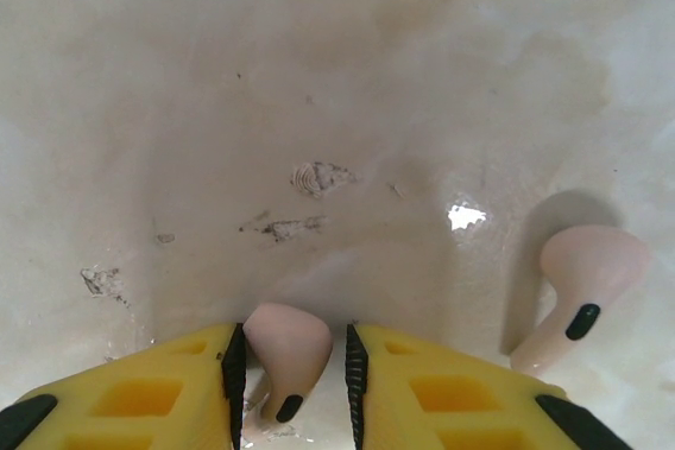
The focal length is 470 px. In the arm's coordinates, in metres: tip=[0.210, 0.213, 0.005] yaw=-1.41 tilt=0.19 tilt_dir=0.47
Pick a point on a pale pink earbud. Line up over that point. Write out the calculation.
Pale pink earbud: pixel (285, 349)
Where the gripper would land: (298, 346)
Error right in the image ≈ -0.001 m
Error up in the image ≈ 0.005 m
Image right, in the arm's axes = (cos(yaw), sin(yaw)) = (cos(-1.41), sin(-1.41)) = (0.160, -0.987)
Image up, in the arm's axes = (-sin(yaw), cos(yaw)) = (0.987, 0.160)
Move = error right × image right + error up × image up = -0.001 × (0.160, -0.987) + 0.005 × (0.987, 0.160) = (0.005, 0.002) m
Target = tip + move = (0.210, 0.213) + (0.005, 0.002) = (0.215, 0.215) m
Length of the move = √(0.005² + 0.002²) = 0.005 m
Lined up before moving (within 0.02 m)? 0.005 < 0.02, so yes
